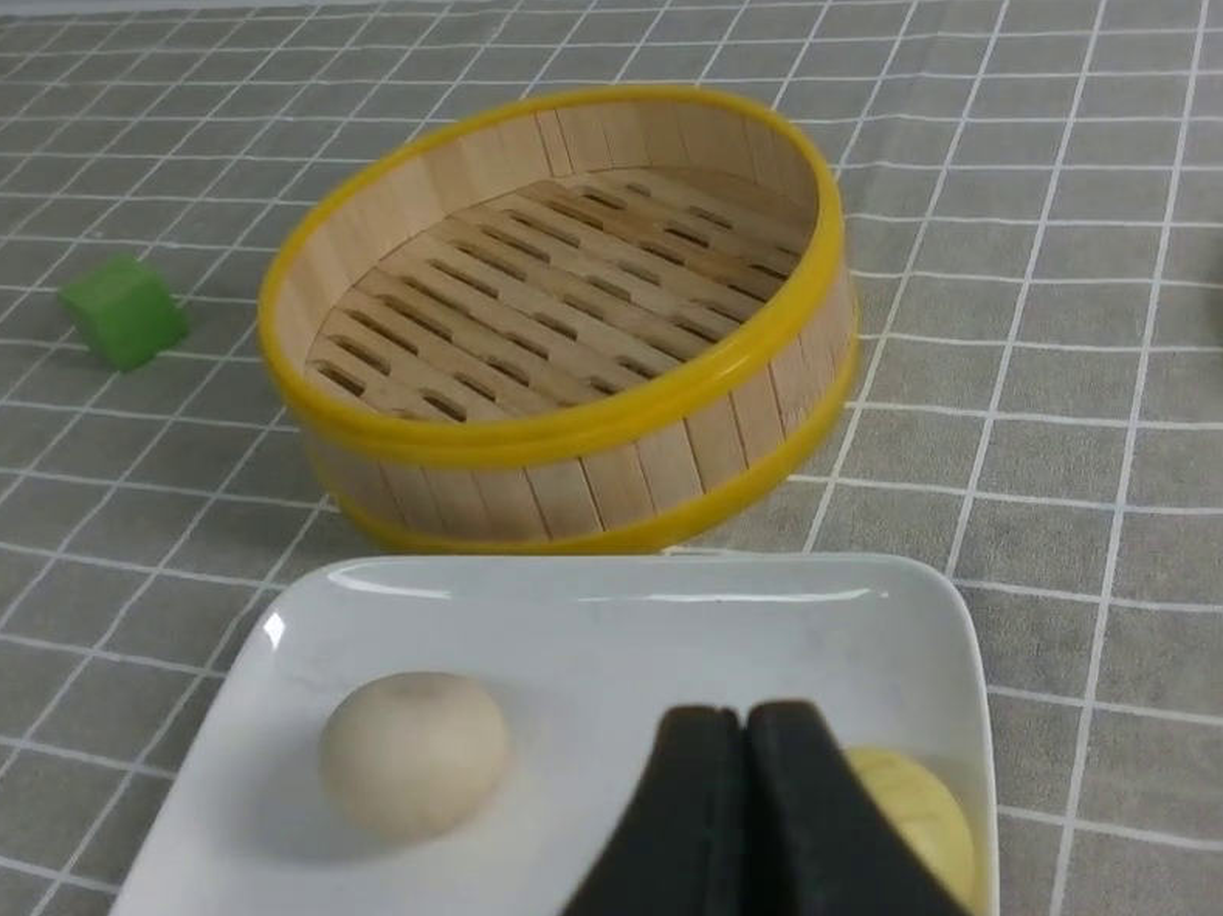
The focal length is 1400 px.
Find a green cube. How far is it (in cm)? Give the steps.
Pixel: (118, 301)
Opposite edges: (98, 267), (151, 359)
Size in the image = sqrt((151 - 98)^2 + (359 - 267)^2) = 106 px
Real size: about 4.7 cm
Depth = focal length * real size / size in the image = 1400 * 4.7 / 106 = 62.1 cm
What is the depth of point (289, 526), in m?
0.545
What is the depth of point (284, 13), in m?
0.972
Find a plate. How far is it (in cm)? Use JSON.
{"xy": [600, 642], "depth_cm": 45.7}
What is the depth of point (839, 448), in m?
0.519
